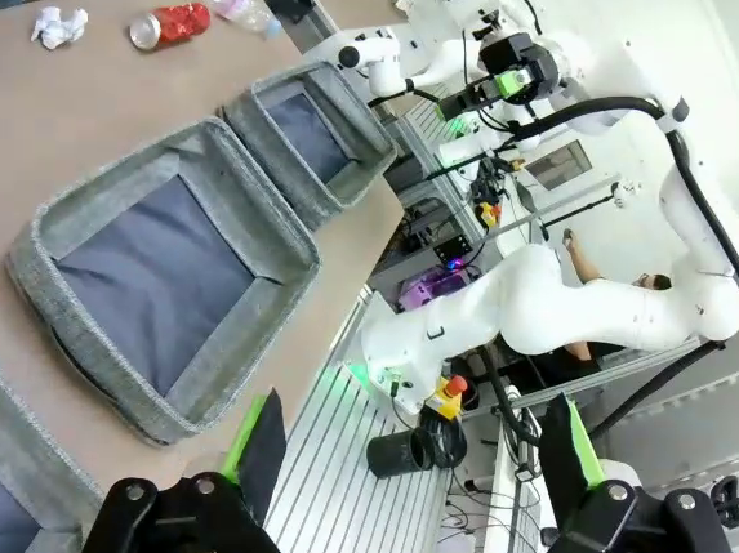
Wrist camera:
distance camera the spot at pixel x=689, y=302

About 0.652 m

What's the depth to the spot at pixel x=88, y=344?

About 0.310 m

Could you tell me how far apart the spot at pixel x=604, y=25 and the spot at pixel x=245, y=209 really are?

About 3.085 m

In this picture, how far from the camera is the spot at pixel x=370, y=496?

About 0.771 m

